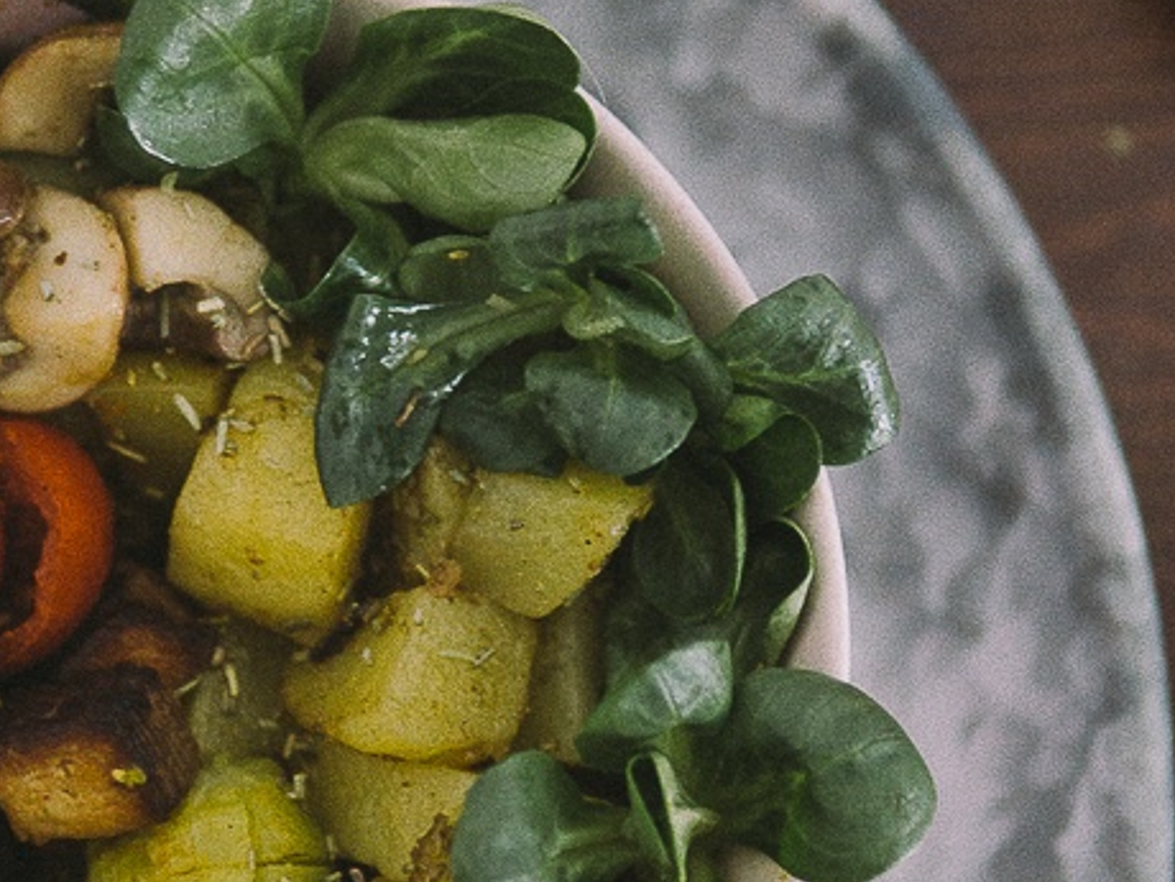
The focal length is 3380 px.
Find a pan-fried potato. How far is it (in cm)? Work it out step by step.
Pixel: (422, 681)
Edge pixels: (287, 701), (532, 660)
Span in pixels = √((532 − 287)² + (701 − 660)²) = 248 px
Actual span ≈ 2.8 cm
Distance = focal length × actual span / span in pixels = 3380 × 2.8 / 248 = 38.2 cm
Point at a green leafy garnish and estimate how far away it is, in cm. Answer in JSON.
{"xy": [553, 392], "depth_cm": 36.0}
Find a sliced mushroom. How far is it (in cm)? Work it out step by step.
Pixel: (47, 308)
Edge pixels: (14, 412), (83, 195)
Span in pixels = √((83 − 14)² + (412 − 195)²) = 228 px
Actual span ≈ 2.5 cm
Distance = focal length × actual span / span in pixels = 3380 × 2.5 / 228 = 37.1 cm
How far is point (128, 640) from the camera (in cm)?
37.9
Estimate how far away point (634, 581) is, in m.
0.381
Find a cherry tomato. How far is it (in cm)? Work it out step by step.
Pixel: (42, 538)
Edge pixels: (42, 415), (42, 660)
Span in pixels = 660 − 415 = 245 px
Actual span ≈ 2.7 cm
Distance = focal length × actual span / span in pixels = 3380 × 2.7 / 245 = 37.2 cm
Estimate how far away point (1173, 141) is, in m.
0.517
